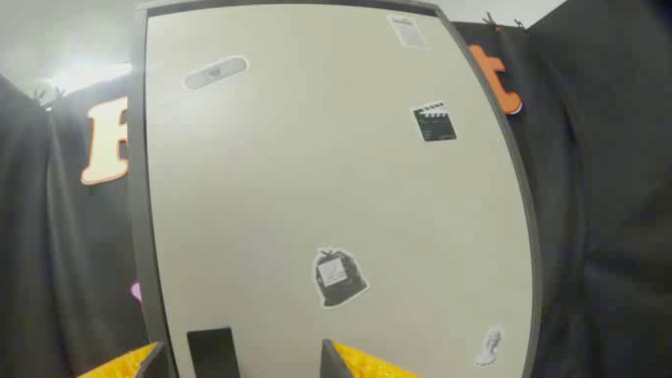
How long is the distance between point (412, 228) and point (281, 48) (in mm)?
211

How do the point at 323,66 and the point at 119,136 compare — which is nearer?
the point at 323,66

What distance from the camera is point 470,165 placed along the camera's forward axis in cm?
28.8

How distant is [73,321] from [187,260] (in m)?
0.59

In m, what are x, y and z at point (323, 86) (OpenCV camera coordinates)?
(-0.007, -0.100, 0.268)

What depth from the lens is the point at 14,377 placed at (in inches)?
11.14

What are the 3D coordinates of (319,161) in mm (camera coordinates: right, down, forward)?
(-12, -24, 245)

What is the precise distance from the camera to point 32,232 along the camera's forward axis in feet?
1.56

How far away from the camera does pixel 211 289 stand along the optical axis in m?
0.20

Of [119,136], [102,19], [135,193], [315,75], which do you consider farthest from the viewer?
[102,19]

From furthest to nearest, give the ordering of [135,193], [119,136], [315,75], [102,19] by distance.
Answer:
[102,19] → [119,136] → [315,75] → [135,193]

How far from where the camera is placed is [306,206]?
232mm

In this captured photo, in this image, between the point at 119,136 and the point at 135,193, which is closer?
the point at 135,193

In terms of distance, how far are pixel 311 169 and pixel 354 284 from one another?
0.332ft

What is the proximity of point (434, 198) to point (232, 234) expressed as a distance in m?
0.16

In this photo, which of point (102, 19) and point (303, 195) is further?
point (102, 19)

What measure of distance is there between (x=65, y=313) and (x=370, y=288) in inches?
27.08

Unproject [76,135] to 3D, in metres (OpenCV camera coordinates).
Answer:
(-0.660, -0.184, 0.646)

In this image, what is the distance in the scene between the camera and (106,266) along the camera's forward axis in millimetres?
545

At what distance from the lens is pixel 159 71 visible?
9.14 inches

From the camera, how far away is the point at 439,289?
0.796ft

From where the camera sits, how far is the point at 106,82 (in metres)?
0.76

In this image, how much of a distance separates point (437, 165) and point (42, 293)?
779 mm
